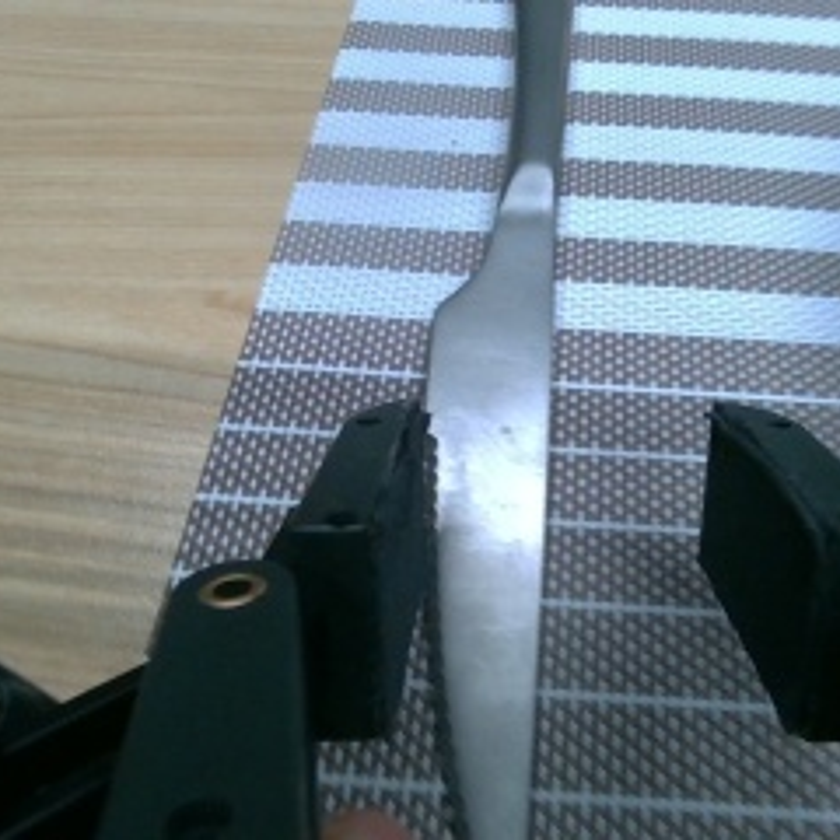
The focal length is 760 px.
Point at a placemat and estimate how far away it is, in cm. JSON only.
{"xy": [803, 225], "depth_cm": 14.9}
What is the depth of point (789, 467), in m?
0.078
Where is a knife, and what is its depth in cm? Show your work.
Location: (495, 404)
Endpoints: (433, 415), (548, 421)
Apparent size = √((548 - 433)² + (421 - 415)²) = 115 px
True size ≈ 1.9 cm
Distance from the camera = focal length × true size / apparent size = 760 × 1.9 / 115 = 12.6 cm
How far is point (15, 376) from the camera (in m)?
0.131
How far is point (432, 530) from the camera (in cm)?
11.4
